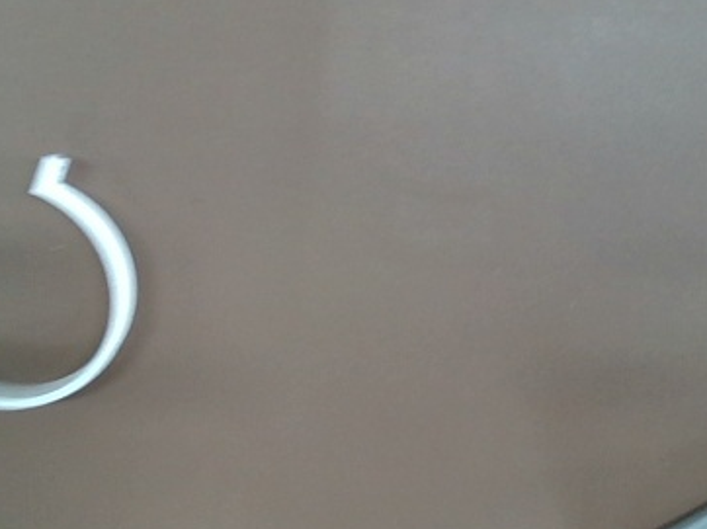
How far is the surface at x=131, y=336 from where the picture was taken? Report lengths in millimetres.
531 mm
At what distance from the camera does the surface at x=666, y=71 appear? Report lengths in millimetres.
538 mm
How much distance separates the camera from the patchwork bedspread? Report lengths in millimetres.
not in the image
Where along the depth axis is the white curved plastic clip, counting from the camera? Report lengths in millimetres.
516 mm
